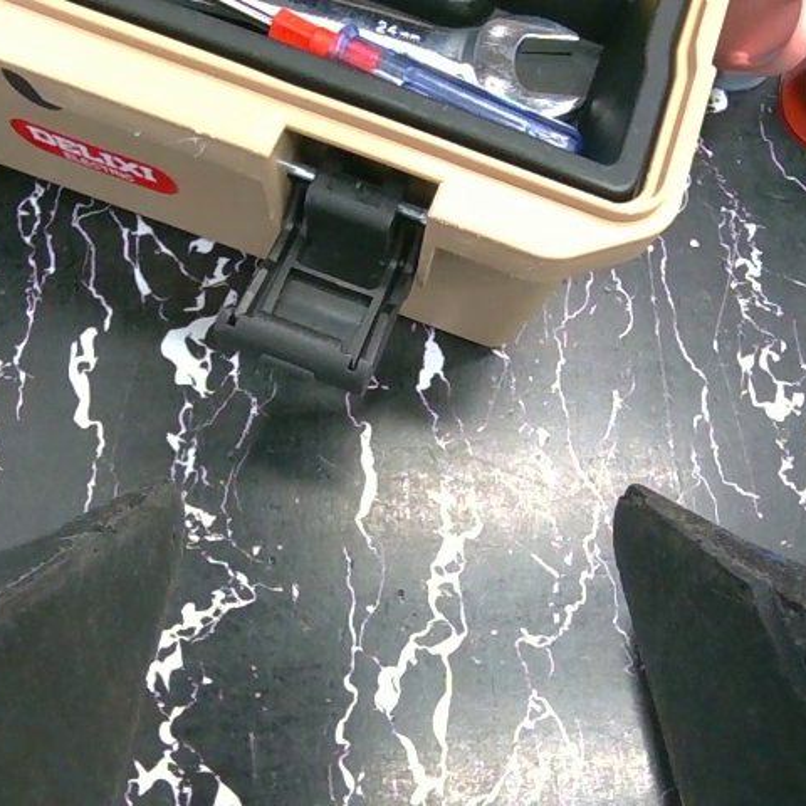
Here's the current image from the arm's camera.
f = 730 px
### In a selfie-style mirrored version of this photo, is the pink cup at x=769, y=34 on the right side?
no

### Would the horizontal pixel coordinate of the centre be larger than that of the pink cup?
no

